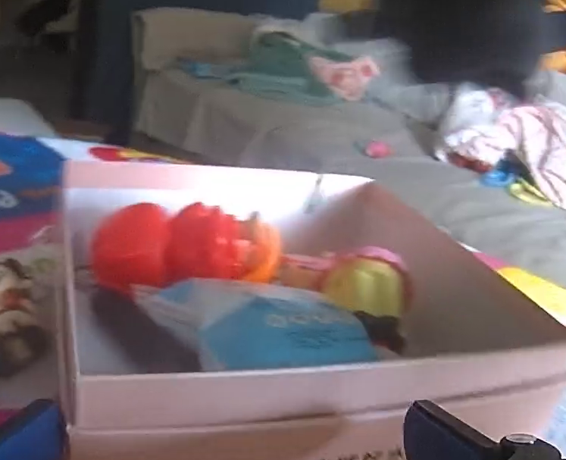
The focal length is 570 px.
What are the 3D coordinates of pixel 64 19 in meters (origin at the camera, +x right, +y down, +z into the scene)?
(-1.460, -1.473, 3.498)

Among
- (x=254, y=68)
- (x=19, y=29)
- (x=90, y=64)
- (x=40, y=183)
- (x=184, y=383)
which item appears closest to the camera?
(x=184, y=383)

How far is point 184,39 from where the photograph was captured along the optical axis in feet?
6.347

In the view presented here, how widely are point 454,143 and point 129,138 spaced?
130.9 centimetres

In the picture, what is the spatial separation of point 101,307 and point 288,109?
116.0 cm

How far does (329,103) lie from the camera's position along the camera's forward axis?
4.897 ft

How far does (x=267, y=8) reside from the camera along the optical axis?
2.231 metres

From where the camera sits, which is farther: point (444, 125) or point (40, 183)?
point (444, 125)

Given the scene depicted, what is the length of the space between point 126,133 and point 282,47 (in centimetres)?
76.6

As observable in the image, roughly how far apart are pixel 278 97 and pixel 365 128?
0.915ft

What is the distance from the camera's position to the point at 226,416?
15.7 centimetres

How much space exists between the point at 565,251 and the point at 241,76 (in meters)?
1.072

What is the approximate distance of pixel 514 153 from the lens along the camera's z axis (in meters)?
1.123

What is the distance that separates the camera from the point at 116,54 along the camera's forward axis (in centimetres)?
203.0

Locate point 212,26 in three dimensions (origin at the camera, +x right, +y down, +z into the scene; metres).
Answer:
(-0.247, -0.753, 1.982)

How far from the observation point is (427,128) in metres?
1.525

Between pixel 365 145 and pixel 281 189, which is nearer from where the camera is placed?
pixel 281 189

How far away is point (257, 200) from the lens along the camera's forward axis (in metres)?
0.335

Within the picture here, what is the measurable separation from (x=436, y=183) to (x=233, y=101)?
25.67 inches

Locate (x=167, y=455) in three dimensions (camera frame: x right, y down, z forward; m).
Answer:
(-0.033, 0.066, 0.153)

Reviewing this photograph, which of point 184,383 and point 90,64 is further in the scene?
point 90,64

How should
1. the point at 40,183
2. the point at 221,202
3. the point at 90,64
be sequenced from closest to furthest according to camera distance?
the point at 221,202 < the point at 40,183 < the point at 90,64

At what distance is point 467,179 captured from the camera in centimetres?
107.0
